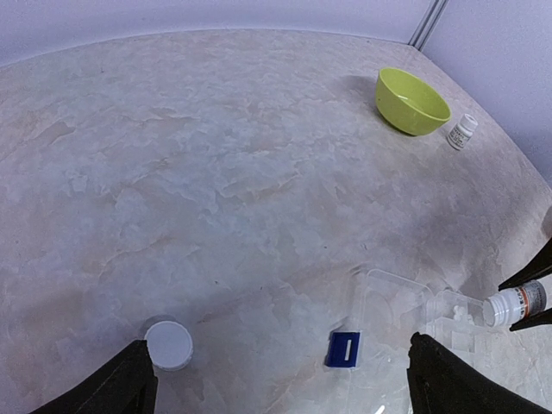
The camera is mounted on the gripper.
Prompt: Can you tell me whether the green bowl @ (x=398, y=105) or the round white cap @ (x=169, y=340) is closer to the gripper's fingertips?
Response: the round white cap

Prompt: quick one: does the small white bottle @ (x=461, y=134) move right or left to get to the round white cap @ (x=169, y=340)?
Response: left

Prompt: Look at the round white cap @ (x=169, y=340). Is the small white bottle farther from the camera than that, or closer?
Response: farther

Prompt: Which direction on screen, down or up, brings the small white bottle to the round white cap @ (x=169, y=340)?
Response: down

